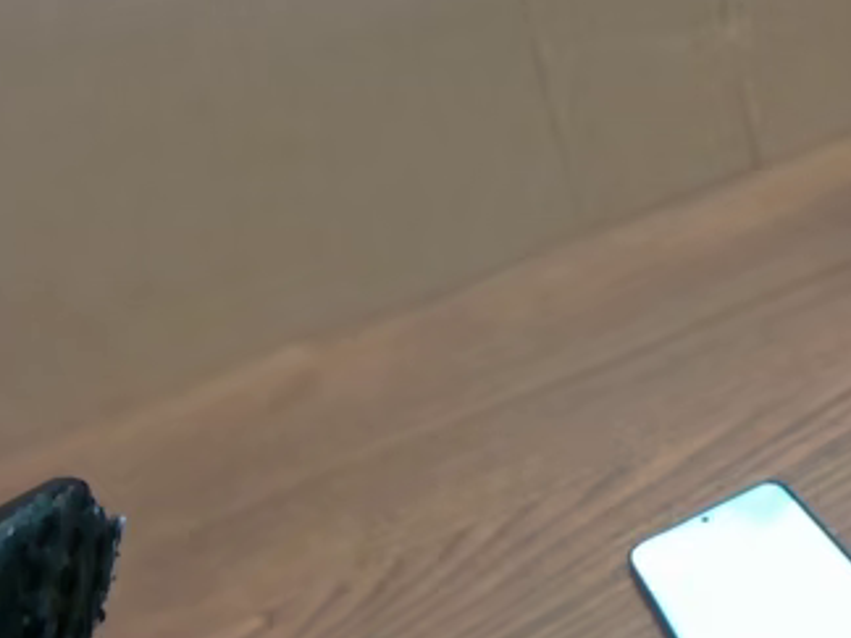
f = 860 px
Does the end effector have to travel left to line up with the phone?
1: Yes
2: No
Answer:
2: No
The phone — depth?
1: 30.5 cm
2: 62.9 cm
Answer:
1: 30.5 cm
